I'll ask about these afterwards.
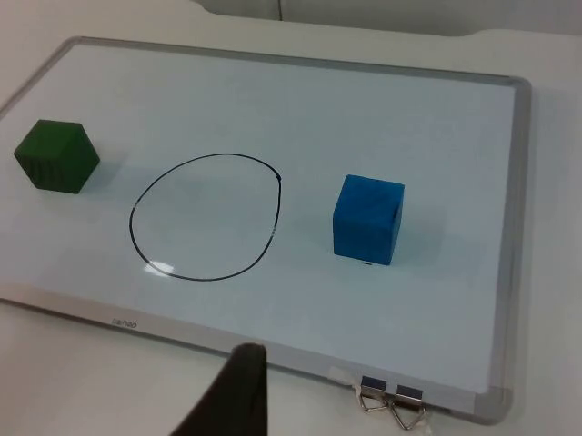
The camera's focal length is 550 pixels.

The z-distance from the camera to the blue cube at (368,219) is 42 cm.
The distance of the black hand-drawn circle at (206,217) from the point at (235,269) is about 7 cm.
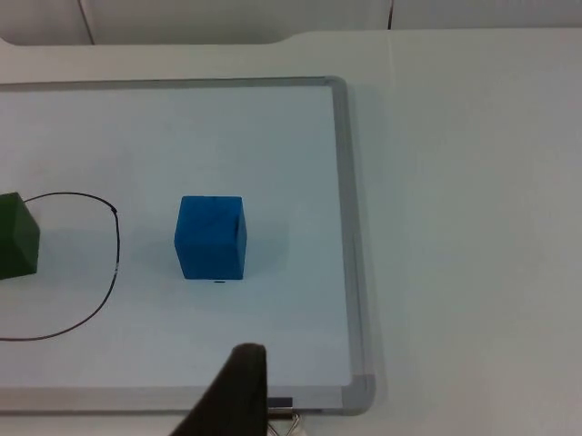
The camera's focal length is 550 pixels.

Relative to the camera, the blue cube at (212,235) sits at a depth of 41 cm.
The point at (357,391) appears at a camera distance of 38 cm.
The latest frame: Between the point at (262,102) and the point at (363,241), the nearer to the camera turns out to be the point at (363,241).
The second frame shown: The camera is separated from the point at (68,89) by 63 cm.
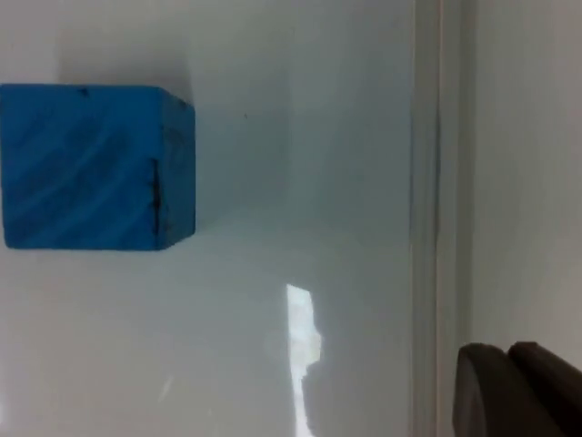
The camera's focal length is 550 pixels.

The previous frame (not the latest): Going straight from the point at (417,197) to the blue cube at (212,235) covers 20 cm.
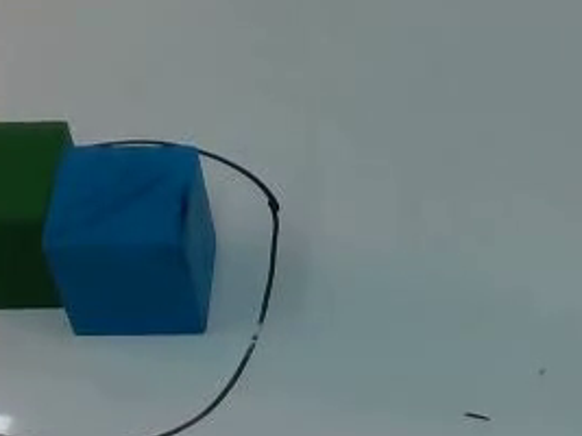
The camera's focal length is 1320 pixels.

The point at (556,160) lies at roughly 54 cm from the camera.
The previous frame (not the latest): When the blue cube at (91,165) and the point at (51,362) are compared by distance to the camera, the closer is the blue cube at (91,165).
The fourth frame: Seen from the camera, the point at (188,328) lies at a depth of 48 cm.
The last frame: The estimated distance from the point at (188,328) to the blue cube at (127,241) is 5 cm.
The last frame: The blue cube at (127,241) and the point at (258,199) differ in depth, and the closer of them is the blue cube at (127,241).
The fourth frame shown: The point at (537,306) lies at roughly 48 cm from the camera.
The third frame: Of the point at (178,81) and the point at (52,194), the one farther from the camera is the point at (178,81).
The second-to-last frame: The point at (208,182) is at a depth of 22 cm.
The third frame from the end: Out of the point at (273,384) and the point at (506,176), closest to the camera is the point at (273,384).
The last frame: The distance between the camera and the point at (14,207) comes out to 47 cm.
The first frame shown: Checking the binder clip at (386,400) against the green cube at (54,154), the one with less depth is the binder clip.
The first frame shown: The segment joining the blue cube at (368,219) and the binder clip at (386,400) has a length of 13 cm.
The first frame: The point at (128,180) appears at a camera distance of 55 cm.
